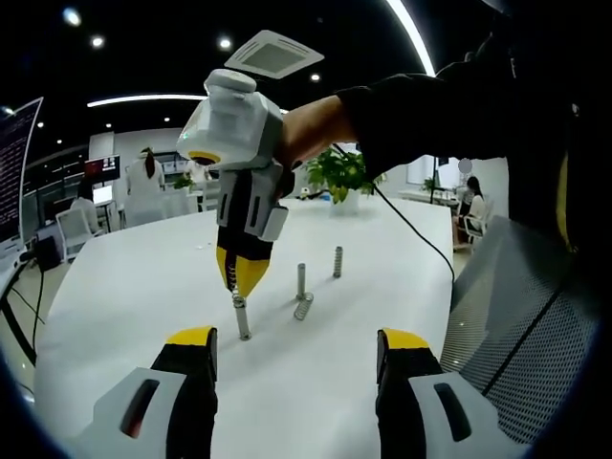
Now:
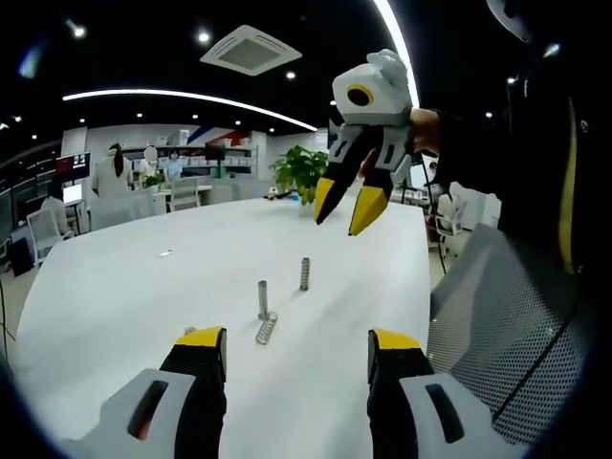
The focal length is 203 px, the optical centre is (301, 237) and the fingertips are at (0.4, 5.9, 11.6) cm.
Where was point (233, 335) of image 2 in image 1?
[273, 311]
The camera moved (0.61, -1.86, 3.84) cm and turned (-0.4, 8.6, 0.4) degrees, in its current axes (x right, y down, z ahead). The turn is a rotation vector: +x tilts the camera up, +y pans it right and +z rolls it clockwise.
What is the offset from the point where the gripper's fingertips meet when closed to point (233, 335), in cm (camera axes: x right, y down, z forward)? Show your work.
In image 1: (273, 311)
Lens distortion: too large to triangulate
Estimated depth: about 22.7 cm
Right of the camera: about -8.7 cm
Down from the camera: about 12.5 cm
From the fingertips = (right, down, depth) - fingertips = (-8.7, 12.5, 22.7) - (0.4, 5.9, 11.6) = (-9.1, 6.6, 11.1) cm
Between the fingers? no
